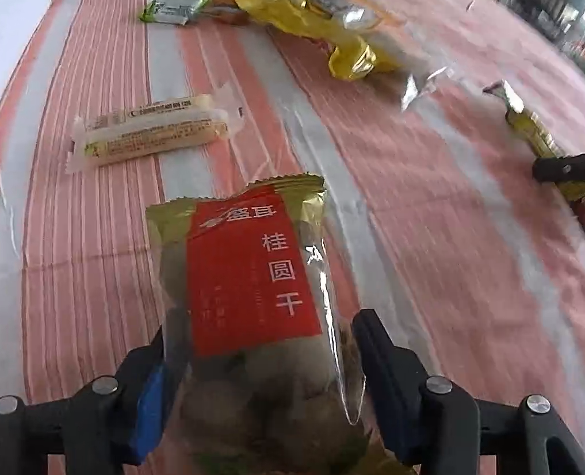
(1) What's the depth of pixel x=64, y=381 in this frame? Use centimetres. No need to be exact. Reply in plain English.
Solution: 12 centimeters.
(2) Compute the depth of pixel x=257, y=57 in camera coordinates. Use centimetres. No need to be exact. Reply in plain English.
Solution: It's 26 centimeters away.
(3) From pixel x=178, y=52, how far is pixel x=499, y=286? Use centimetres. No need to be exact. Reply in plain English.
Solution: Looks like 28 centimeters.
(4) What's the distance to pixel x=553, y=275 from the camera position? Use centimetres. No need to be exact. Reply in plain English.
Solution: 19 centimeters or so.
